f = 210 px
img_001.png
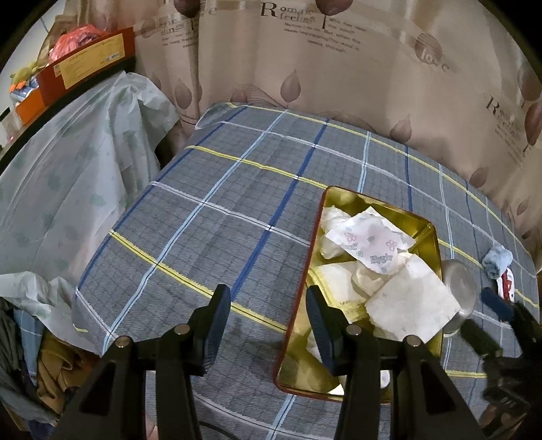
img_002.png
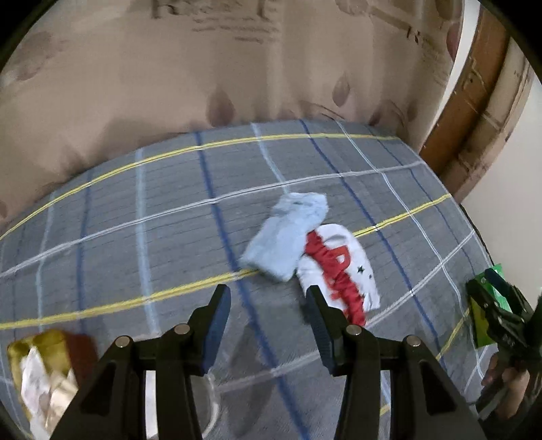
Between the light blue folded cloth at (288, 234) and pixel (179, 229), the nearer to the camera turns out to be the light blue folded cloth at (288, 234).
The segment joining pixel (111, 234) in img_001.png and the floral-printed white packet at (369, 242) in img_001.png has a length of 344 mm.
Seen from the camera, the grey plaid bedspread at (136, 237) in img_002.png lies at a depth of 223 mm.
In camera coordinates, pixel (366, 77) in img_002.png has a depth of 324 mm.
